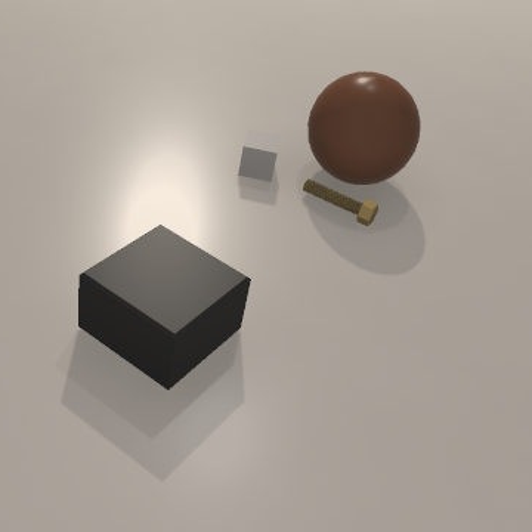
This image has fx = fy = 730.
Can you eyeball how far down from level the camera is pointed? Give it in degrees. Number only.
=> 39
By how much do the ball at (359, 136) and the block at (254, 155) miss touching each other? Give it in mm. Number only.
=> 17
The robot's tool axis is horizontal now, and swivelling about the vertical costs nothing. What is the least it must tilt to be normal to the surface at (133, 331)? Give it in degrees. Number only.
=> 0
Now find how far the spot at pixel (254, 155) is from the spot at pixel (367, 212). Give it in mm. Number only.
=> 74
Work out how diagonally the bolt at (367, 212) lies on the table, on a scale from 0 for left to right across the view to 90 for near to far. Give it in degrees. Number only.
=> 30
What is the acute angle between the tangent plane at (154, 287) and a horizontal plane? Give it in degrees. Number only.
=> 0
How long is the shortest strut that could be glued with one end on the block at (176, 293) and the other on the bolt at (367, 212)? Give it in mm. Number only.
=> 116
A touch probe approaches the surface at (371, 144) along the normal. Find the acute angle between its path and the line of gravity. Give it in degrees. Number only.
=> 75
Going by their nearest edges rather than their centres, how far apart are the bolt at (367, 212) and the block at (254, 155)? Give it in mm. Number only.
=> 20
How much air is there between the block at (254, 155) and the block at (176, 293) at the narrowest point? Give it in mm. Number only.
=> 107
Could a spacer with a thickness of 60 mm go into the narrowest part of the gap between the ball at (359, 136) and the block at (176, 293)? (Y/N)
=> Y
